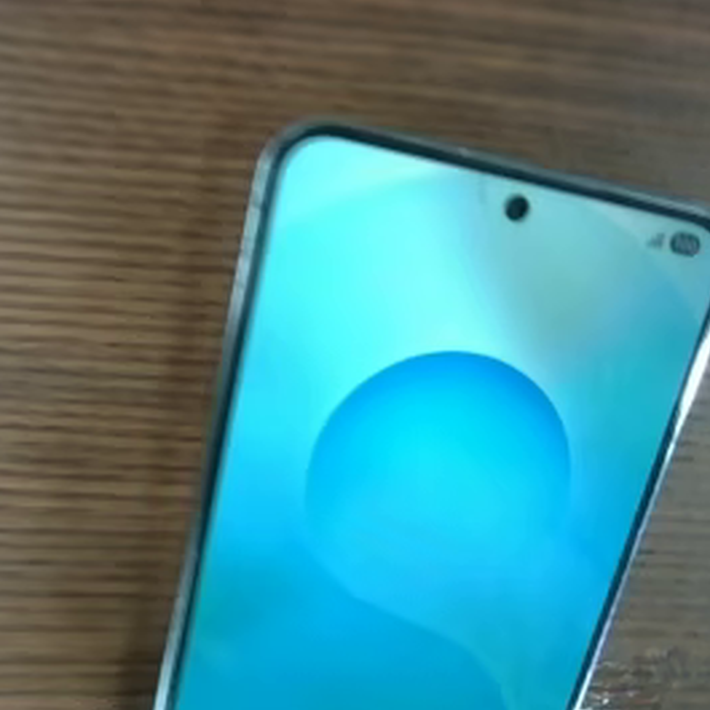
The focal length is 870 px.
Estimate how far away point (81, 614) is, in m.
0.139
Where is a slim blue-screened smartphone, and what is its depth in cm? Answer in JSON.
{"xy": [480, 296], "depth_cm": 12.3}
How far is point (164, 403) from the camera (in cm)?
13.0
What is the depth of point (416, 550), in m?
0.135
